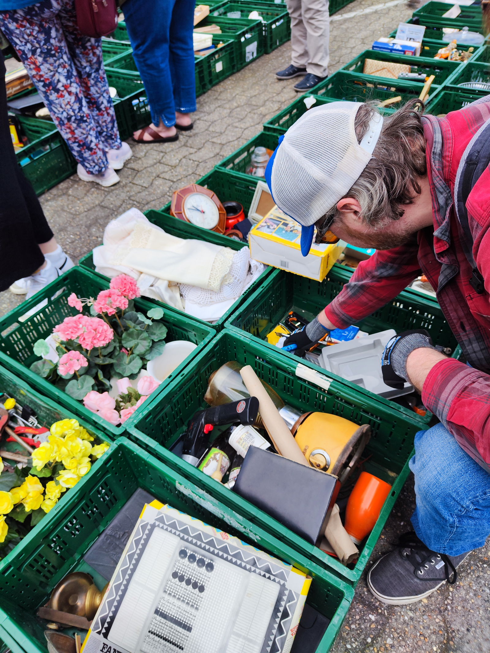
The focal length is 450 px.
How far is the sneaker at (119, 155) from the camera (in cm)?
250.6
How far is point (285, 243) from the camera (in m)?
1.48
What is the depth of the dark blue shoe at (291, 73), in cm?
326.3
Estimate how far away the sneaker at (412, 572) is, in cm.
102.8
